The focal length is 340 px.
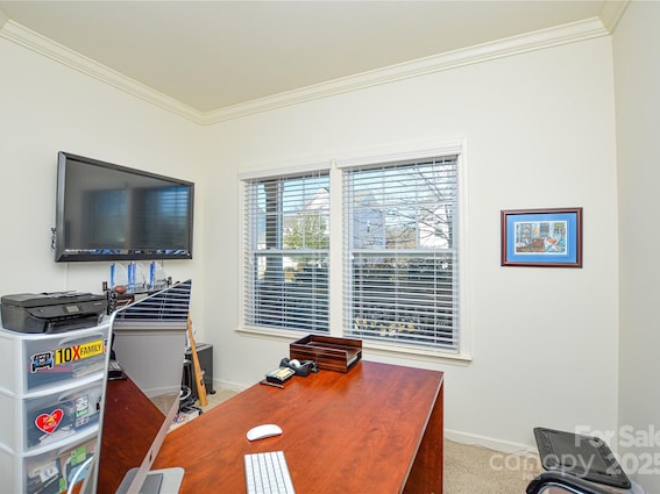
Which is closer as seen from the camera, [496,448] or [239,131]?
[496,448]

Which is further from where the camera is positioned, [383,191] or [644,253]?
[383,191]

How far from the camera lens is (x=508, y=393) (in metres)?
2.47

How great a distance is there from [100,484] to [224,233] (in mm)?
3161

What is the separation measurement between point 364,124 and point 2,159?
2.61 meters

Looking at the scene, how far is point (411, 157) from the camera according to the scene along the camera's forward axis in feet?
9.06

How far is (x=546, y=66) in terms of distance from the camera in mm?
2416

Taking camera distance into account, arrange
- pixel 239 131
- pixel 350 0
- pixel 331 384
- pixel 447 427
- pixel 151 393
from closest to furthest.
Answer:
pixel 151 393
pixel 331 384
pixel 350 0
pixel 447 427
pixel 239 131

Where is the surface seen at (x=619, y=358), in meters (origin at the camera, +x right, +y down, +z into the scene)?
(1.82, 0.70, 2.21)

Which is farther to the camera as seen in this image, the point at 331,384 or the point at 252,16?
the point at 252,16

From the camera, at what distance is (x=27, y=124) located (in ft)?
7.66

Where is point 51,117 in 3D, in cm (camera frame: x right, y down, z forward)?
(-203, -94, 247)

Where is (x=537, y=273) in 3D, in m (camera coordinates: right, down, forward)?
(1.43, 0.18, 2.41)

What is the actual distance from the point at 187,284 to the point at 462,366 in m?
2.25

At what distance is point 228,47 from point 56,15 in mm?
1081

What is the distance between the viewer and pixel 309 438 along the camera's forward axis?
1172mm

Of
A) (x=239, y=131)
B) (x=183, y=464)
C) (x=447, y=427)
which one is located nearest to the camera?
(x=183, y=464)

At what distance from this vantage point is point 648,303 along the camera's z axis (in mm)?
1825

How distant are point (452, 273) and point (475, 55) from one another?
1.64 m

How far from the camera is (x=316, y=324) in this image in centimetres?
320

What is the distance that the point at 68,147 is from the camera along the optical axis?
101 inches

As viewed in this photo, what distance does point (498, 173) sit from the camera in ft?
8.28

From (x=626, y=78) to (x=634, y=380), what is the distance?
1751mm
